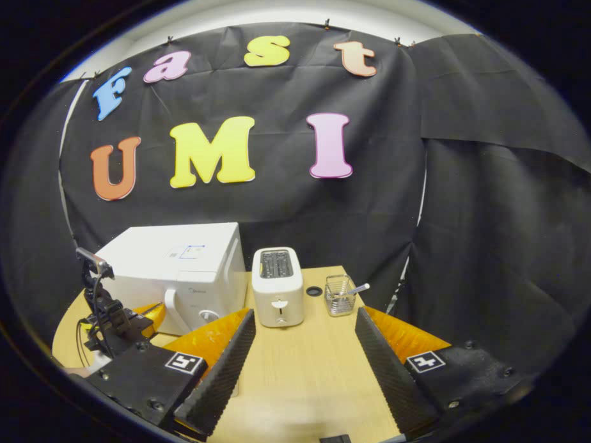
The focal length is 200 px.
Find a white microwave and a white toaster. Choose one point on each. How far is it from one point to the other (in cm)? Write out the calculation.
White microwave: pixel (177, 263), depth ≈ 39.9 cm
White toaster: pixel (277, 279), depth ≈ 50.3 cm
Offset across the image ≈ 22.6 cm
Depth offset = 50.3 − 39.9 = 10.4 cm
Total distance = √(offset across the image² + depth offset²) = √(22.6² + 10.4²) = 24.9 cm
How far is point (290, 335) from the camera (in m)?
0.489
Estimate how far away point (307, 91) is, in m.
0.650
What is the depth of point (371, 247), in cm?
91.6
